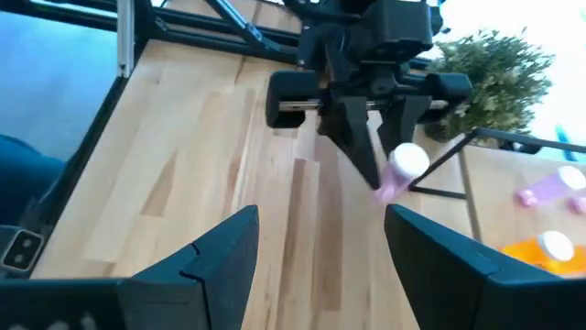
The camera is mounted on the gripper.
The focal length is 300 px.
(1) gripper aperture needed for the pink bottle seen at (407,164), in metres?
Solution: about 0.024 m
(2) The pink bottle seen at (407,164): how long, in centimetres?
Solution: about 5.5 cm
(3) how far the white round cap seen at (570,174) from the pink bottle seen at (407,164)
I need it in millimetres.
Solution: about 212 mm
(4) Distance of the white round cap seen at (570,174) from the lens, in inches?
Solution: about 12.3 in
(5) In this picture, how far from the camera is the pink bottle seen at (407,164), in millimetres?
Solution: about 242 mm
